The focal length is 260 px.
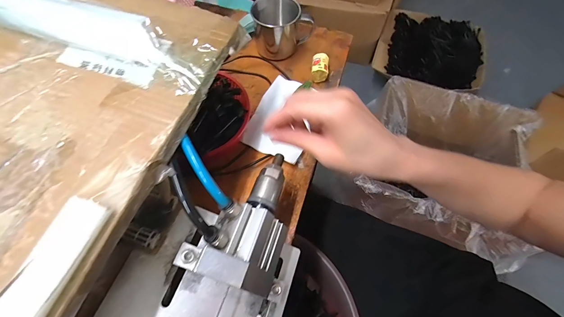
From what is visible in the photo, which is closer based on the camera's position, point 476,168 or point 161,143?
point 161,143

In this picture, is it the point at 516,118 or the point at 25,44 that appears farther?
the point at 516,118

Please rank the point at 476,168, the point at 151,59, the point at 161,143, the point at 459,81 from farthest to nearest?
the point at 459,81
the point at 476,168
the point at 151,59
the point at 161,143

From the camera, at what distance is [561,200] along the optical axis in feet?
0.79

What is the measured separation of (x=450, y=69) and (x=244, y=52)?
1.13 metres

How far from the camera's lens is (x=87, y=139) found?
7.79 inches

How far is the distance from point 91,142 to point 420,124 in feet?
2.78

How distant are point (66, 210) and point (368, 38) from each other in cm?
143.5

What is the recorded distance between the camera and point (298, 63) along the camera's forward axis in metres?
0.44

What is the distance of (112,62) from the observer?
0.23m

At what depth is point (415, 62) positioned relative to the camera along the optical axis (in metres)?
1.22

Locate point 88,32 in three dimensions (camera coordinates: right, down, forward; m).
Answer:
(-0.170, -0.111, 0.232)

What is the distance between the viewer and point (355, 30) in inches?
51.74

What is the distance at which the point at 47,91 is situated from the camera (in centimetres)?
21.3

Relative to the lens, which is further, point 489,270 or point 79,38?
point 489,270

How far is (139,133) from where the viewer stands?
20.2 centimetres

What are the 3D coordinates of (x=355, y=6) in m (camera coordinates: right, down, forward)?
(0.342, -0.708, 1.228)

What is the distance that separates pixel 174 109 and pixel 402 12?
1.58 m

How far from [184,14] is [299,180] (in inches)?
8.93

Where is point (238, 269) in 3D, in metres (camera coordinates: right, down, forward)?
(-0.034, 0.086, 0.204)

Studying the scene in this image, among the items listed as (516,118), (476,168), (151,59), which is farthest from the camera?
(516,118)

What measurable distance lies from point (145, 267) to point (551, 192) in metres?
0.39

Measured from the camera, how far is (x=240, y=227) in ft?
0.74
